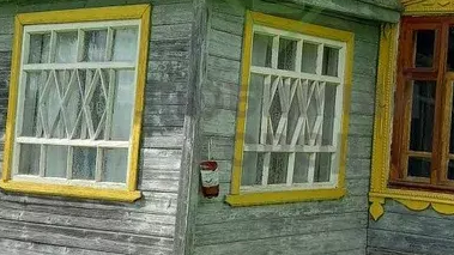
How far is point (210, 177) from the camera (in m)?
5.684
